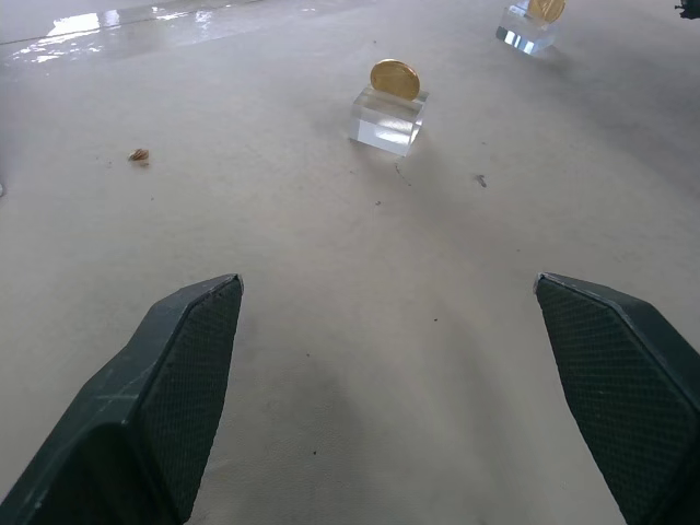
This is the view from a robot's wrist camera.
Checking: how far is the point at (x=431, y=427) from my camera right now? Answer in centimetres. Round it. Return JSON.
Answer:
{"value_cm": 12}
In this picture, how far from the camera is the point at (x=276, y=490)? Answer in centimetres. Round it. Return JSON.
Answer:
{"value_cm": 10}
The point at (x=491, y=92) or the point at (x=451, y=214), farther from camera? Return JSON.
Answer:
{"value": "point at (x=491, y=92)"}
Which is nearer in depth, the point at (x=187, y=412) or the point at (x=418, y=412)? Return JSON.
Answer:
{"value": "point at (x=187, y=412)"}
